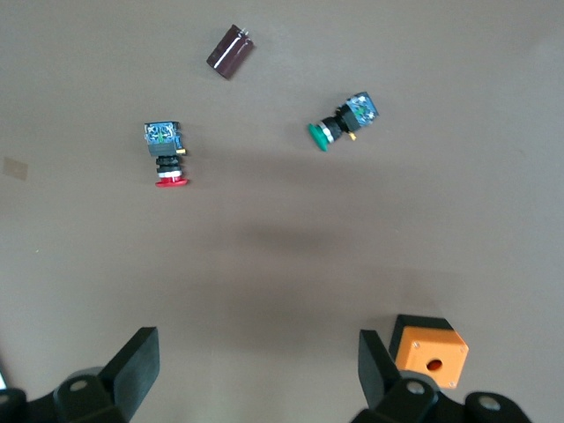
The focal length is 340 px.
In order to align with the dark purple cylinder seen at (235, 46), should the arm translate left or right?
A: right
B: left

B

How far past the fingertips, in the pointing direction, is the dark purple cylinder seen at (235, 46)?
A: 239 mm
B: 371 mm

A

